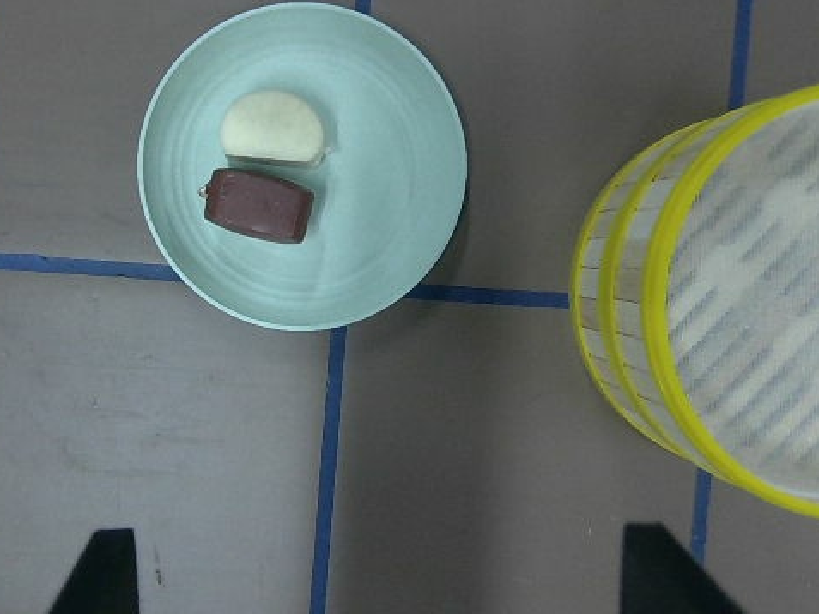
Q1. The plate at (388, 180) - up or down from the tool axis in the wrist image?
A1. Nudge it up.

Q2. Relative to the gripper, how far over to the left or right is the plate? [centimetres]
A2. 3.7 centimetres right, more or less.

Q3. How far off is the plate from whoever took this picture? [centimetres]
A3. It's roughly 50.9 centimetres from the lens.

